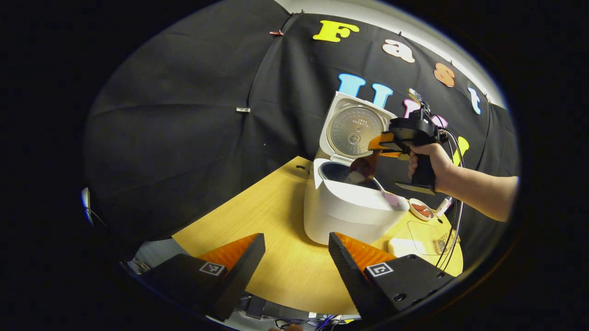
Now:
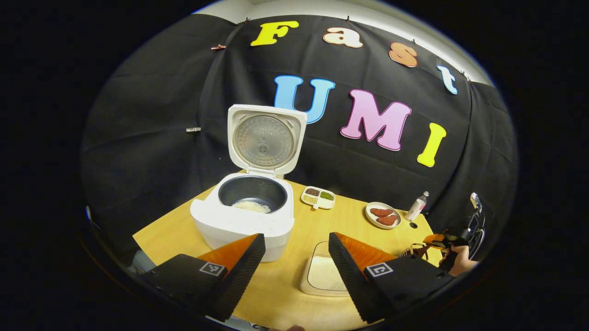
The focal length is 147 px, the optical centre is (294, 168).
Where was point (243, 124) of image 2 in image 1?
[344, 112]
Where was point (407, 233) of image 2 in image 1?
[438, 226]
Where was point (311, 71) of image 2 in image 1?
[373, 76]
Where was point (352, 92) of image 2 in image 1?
[406, 101]
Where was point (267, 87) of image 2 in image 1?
[330, 82]
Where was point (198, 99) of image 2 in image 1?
[252, 80]
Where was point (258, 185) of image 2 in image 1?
[341, 172]
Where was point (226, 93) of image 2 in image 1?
[283, 79]
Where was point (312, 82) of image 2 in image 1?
[373, 85]
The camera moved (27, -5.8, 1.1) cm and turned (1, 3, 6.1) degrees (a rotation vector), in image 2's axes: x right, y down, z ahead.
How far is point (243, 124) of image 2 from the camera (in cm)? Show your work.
Same point in image 1: (344, 112)
Lens distortion: too large to triangulate
Depth ~ 41.4 cm
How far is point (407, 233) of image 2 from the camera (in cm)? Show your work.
Same point in image 1: (438, 226)
Lens distortion: too large to triangulate
Depth ~ 47.6 cm
